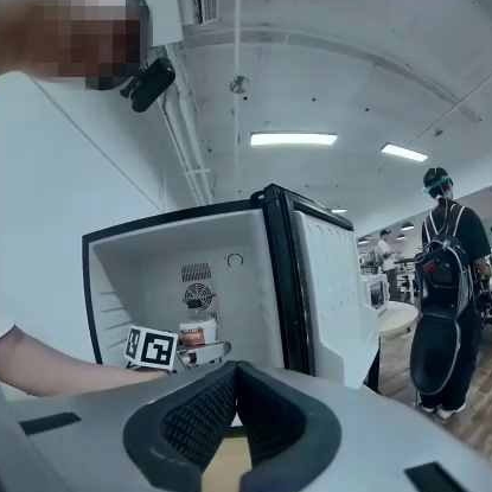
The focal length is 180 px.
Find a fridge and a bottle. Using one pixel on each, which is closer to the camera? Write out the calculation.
Fridge: at (272, 264), depth ~ 30.5 cm
Bottle: at (200, 328), depth ~ 36.7 cm
Comparison: 30.5 < 36.7
Closer to the camera: fridge
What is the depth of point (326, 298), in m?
0.340
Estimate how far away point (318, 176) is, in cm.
416.0
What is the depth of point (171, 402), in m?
0.062
